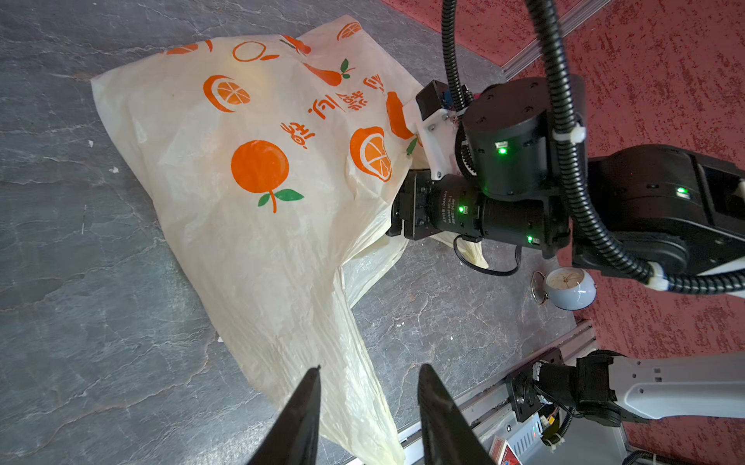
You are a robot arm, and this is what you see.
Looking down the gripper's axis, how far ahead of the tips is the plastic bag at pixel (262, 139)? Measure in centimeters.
15.1cm

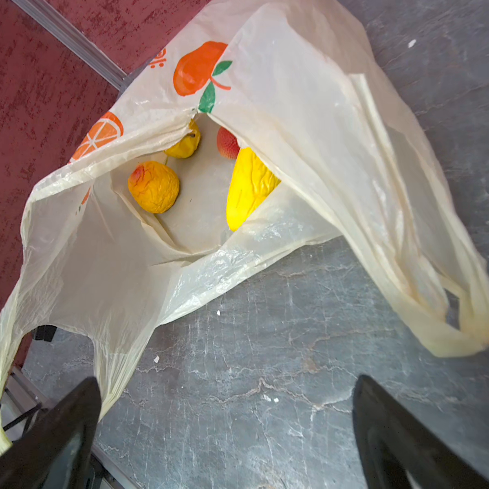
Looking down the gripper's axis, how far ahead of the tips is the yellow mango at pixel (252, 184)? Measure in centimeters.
19.6cm

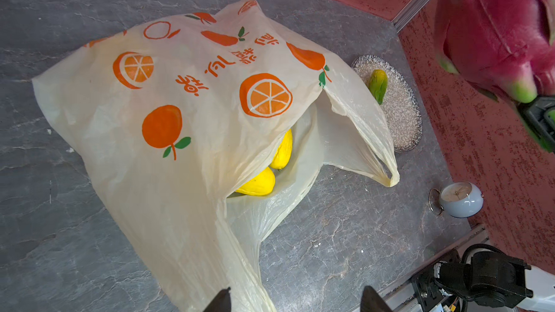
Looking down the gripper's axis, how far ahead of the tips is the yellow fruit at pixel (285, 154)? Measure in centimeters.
26.0cm

